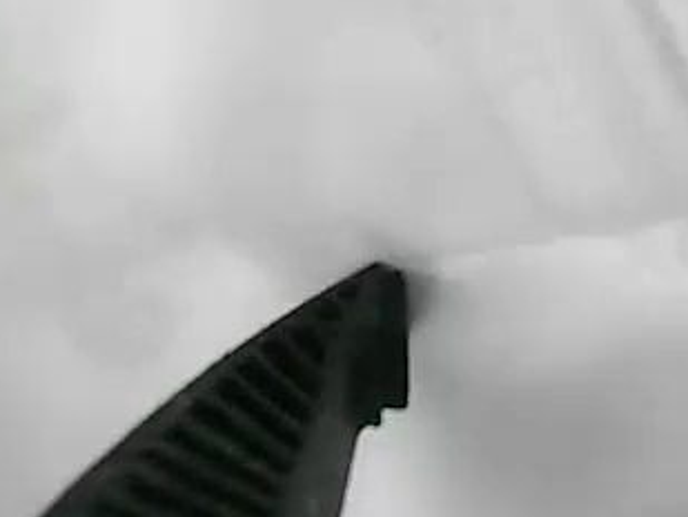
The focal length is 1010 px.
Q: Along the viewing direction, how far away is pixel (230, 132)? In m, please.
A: 0.128m
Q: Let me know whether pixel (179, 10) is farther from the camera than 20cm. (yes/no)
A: No
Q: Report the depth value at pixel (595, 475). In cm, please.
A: 14.7cm
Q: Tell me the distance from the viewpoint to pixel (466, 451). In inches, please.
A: 5.9in
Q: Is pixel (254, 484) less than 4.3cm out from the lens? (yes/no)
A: No
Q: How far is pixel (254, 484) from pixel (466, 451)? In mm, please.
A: 58mm
